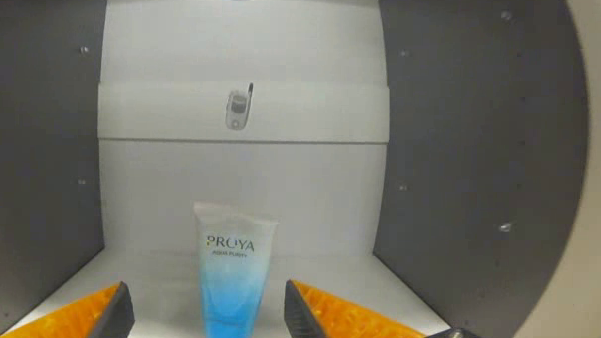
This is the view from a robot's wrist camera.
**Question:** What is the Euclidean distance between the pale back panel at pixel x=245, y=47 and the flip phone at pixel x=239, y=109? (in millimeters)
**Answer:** about 81mm

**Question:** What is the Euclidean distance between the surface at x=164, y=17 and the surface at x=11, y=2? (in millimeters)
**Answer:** about 196mm

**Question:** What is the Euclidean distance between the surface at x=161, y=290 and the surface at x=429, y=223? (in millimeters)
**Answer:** about 260mm

